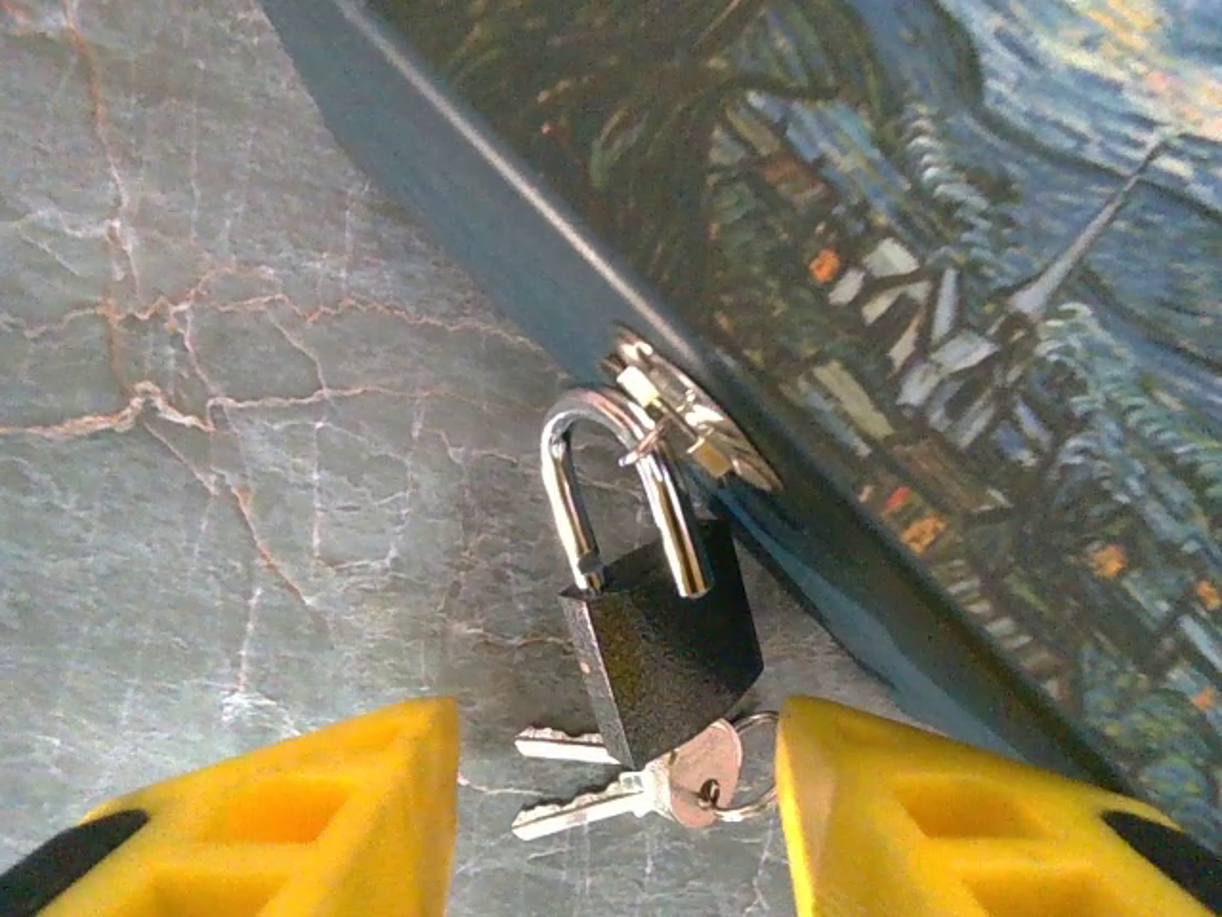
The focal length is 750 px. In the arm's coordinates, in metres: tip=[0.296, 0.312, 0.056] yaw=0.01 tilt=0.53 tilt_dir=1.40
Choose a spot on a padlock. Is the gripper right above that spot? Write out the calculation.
Padlock: pixel (659, 652)
Where the gripper would land: (615, 714)
Error right in the picture: about 0.006 m
Error up in the picture: about 0.008 m
Picture right, in the arm's axes = (cos(yaw), sin(yaw)) = (cos(0.01), sin(0.01)) = (1.000, 0.010)
Picture up, in the arm's axes = (-sin(yaw), cos(yaw)) = (-0.010, 1.000)
Move = error right * picture right + error up * picture up = 0.006 * (1.000, 0.010) + 0.008 * (-0.010, 1.000) = (0.006, 0.008) m
Target = tip + move = (0.296, 0.312) + (0.006, 0.008) = (0.302, 0.320) m
Distance to move = sqrt(0.006^2 + 0.008^2) = 0.010 m
Lined up (within 0.02 m)? 0.010 < 0.02, so yes
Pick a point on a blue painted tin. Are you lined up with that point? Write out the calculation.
Blue painted tin: pixel (917, 251)
Where the gripper would land: (615, 714)
Error right in the picture: about 0.024 m
Error up in the picture: about 0.052 m
Picture right, in the arm's axes = (cos(yaw), sin(yaw)) = (cos(0.01), sin(0.01)) = (1.000, 0.010)
Picture up, in the arm's axes = (-sin(yaw), cos(yaw)) = (-0.010, 1.000)
Move = error right * picture right + error up * picture up = 0.024 * (1.000, 0.010) + 0.052 * (-0.010, 1.000) = (0.023, 0.052) m
Target = tip + move = (0.296, 0.312) + (0.023, 0.052) = (0.319, 0.364) m
Distance to move = sqrt(0.023^2 + 0.052^2) = 0.057 m
Lined up (within 0.02 m)? 0.057 >= 0.02, so no
